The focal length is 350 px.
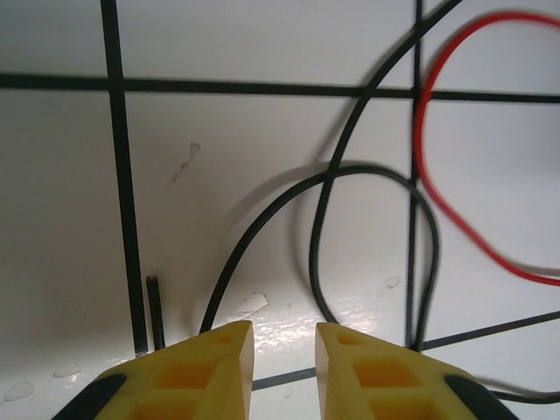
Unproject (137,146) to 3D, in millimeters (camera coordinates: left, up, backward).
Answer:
(40, 19, -99)

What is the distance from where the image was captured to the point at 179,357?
71 mm

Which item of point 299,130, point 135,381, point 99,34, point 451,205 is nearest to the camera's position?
point 135,381

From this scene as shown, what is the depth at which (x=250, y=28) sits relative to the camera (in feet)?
0.340

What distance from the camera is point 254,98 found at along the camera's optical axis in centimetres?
10.7

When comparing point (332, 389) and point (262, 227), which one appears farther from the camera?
point (262, 227)

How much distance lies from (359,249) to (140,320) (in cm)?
7.7

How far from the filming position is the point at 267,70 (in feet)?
0.351

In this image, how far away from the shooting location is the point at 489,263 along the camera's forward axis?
0.147 meters

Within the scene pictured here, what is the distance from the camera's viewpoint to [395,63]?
4.68 inches

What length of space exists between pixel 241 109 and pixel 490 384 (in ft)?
0.540

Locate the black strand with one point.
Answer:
[234,262]

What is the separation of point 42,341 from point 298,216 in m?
0.085

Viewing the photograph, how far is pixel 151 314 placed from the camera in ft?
0.349

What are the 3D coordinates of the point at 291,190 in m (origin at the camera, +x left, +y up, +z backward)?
(-0.004, 0.007, -0.113)

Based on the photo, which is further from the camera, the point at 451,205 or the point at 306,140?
the point at 451,205

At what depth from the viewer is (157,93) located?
3.87 inches

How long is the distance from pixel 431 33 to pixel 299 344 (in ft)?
0.397
